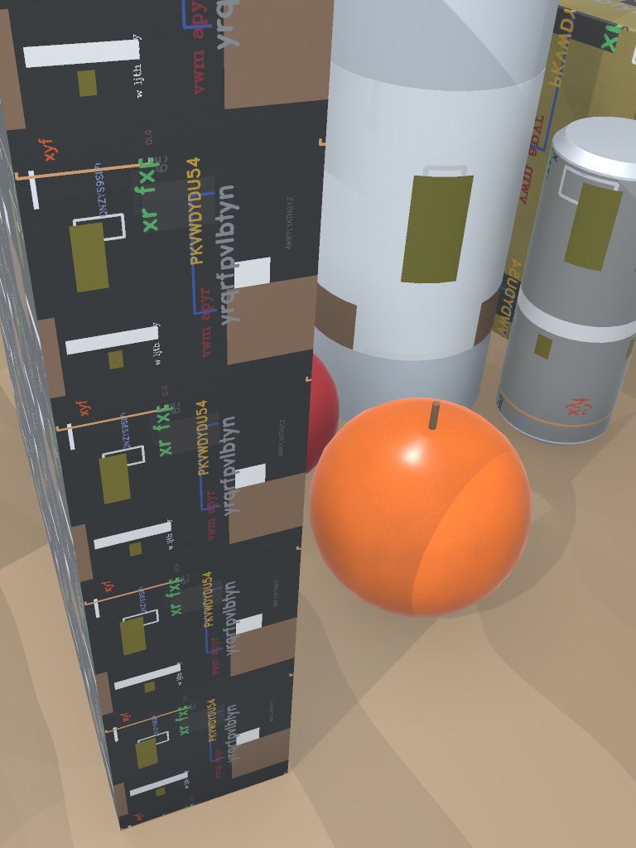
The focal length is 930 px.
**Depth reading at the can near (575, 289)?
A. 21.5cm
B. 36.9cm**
B

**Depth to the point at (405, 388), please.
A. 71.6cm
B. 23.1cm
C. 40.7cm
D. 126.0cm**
C

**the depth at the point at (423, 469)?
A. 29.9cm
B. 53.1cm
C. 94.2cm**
A

